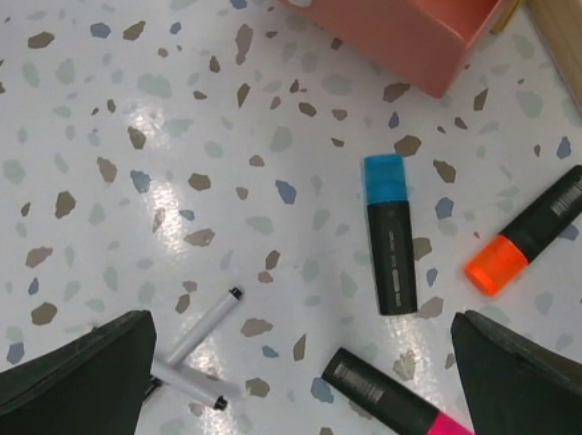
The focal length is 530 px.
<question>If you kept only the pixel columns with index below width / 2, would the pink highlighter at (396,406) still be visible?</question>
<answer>no</answer>
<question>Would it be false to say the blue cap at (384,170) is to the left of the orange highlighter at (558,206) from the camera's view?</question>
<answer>no</answer>
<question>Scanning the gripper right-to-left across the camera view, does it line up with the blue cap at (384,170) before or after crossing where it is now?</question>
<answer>before</answer>
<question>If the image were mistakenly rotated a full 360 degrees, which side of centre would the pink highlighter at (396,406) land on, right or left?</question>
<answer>right</answer>
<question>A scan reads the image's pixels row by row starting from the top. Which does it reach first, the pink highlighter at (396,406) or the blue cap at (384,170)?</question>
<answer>the blue cap</answer>
